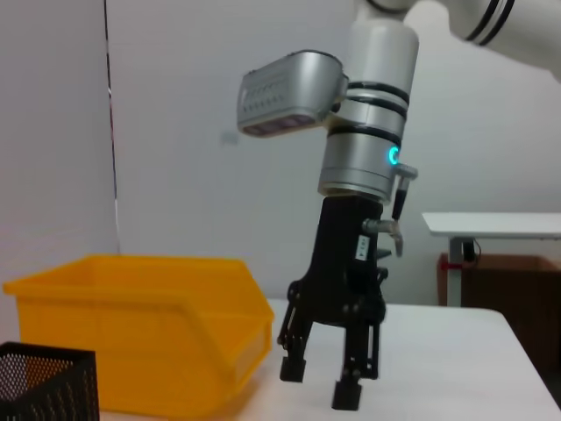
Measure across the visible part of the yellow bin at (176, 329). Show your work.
Real size ≈ 23.0 cm
Edges: (21, 333), (270, 340)
Size in pixels = √((270 - 21)² + (340 - 333)²) = 249 px
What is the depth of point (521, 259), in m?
2.45
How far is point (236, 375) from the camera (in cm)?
44.3
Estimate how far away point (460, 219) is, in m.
2.22
